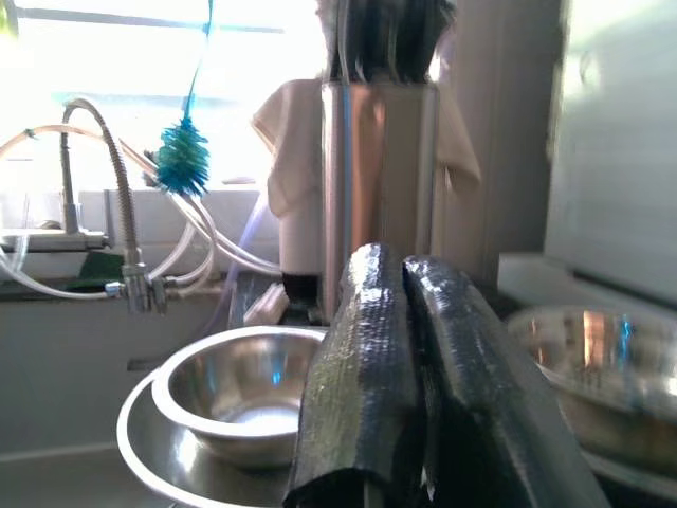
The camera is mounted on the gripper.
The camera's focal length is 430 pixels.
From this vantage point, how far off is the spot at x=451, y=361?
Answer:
approximately 6.0 cm
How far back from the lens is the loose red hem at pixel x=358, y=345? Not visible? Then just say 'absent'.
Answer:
absent
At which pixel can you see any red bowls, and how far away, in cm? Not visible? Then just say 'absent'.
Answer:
absent
